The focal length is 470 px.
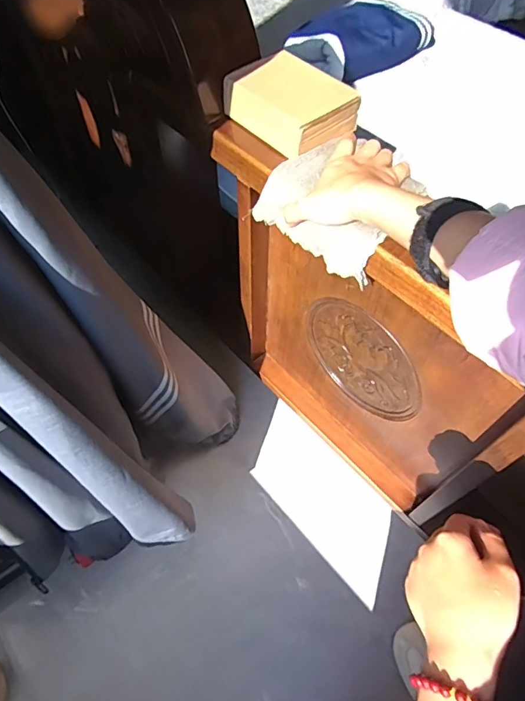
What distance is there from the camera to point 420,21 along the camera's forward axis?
879 millimetres

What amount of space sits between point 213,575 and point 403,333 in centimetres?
54.8

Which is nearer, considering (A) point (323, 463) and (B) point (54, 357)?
(B) point (54, 357)

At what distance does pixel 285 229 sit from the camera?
50.9cm

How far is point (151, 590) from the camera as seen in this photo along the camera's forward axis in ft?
2.589

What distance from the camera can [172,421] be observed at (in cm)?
72.4

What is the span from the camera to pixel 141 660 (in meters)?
0.758

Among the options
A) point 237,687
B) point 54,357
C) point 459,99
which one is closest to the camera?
point 54,357

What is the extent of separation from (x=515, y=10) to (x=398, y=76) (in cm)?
49.1

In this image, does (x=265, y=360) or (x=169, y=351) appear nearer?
(x=169, y=351)

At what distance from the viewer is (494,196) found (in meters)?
1.282

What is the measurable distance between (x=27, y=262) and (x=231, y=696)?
727mm

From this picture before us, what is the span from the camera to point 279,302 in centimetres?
71.4

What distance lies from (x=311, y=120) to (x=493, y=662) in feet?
1.537

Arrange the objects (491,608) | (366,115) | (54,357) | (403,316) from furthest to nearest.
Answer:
(366,115) > (403,316) > (54,357) > (491,608)

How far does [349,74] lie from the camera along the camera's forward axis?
0.839 metres

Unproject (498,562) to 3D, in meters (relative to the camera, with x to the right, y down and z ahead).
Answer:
(0.176, 0.158, 0.348)

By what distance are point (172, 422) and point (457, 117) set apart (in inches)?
40.38

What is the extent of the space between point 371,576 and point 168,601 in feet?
1.132

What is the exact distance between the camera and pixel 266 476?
0.885 meters

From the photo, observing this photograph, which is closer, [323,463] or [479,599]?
[479,599]

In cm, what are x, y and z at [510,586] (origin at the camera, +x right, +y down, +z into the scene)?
(17.5, 16.6, 33.0)

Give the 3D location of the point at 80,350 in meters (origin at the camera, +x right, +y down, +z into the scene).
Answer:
(-0.183, 0.000, 0.470)
